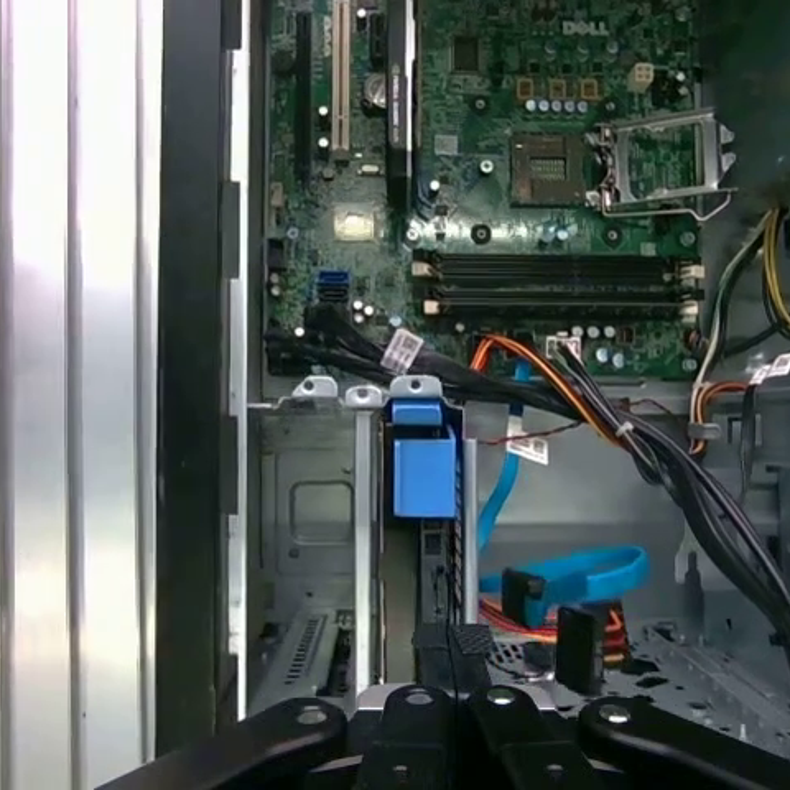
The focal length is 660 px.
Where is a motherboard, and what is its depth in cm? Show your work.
Location: (440, 193)
Edge pixels: (269, 190), (677, 190)
Apparent size = 677 - 269 = 408 px
True size ≈ 22.3 cm
Depth = focal length * true size / apparent size = 660 * 22.3 / 408 = 36.1 cm
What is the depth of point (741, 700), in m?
0.27
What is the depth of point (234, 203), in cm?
21.1
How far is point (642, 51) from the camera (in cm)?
37.3
